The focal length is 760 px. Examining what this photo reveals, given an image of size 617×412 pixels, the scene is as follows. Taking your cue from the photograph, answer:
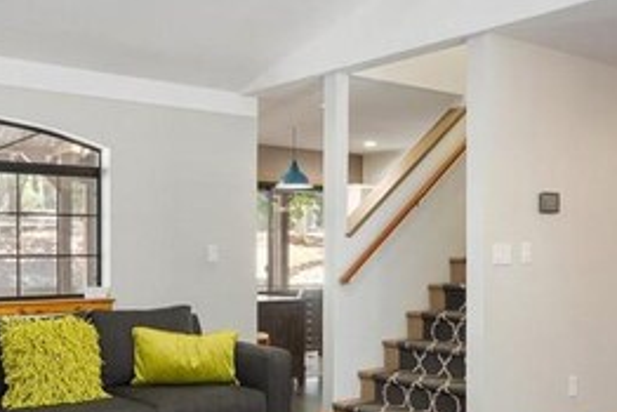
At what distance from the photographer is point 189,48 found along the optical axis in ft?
17.0

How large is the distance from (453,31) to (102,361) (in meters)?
2.73

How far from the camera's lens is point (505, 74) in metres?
4.52

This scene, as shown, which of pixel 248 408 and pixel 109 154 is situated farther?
pixel 109 154

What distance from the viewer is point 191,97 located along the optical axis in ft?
19.0

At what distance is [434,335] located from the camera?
547 cm

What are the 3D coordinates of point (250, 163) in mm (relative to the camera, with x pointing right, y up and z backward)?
(-475, 327, -6113)

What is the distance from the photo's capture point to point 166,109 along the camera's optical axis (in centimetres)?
564

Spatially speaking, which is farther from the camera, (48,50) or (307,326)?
(307,326)

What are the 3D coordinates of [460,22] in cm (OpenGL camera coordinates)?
(85, 104, -453)

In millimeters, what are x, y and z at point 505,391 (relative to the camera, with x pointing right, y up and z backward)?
(1114, -1074, -4401)

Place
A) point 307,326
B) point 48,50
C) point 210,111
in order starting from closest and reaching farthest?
point 48,50
point 210,111
point 307,326

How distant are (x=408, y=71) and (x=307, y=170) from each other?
333 cm

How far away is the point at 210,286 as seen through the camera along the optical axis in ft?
18.8

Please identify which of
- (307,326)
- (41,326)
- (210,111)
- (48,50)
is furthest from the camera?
(307,326)

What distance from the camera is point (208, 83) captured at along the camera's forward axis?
5804 millimetres

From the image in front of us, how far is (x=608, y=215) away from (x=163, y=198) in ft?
10.1

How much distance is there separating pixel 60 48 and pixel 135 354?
6.83 ft

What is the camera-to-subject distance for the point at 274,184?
8.94 meters

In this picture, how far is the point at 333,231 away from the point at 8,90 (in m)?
2.35

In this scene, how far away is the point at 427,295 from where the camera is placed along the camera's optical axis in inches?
230

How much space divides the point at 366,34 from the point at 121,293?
2417 millimetres

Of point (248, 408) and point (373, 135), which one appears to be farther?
point (373, 135)
